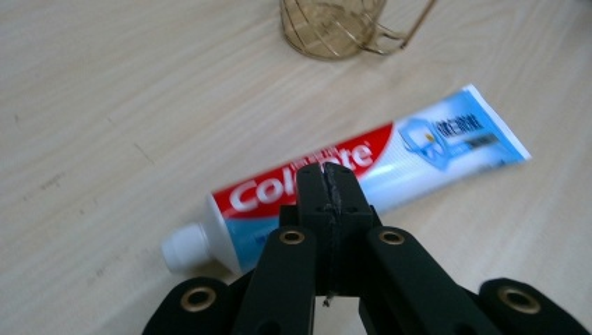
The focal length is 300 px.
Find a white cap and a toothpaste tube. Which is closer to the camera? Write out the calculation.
White cap: pixel (186, 253), depth ≈ 13.4 cm
Toothpaste tube: pixel (453, 141), depth ≈ 16.1 cm
Comparison: 13.4 < 16.1
Closer to the camera: white cap
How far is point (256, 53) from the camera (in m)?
0.22
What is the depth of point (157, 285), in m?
0.14
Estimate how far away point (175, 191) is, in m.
0.16
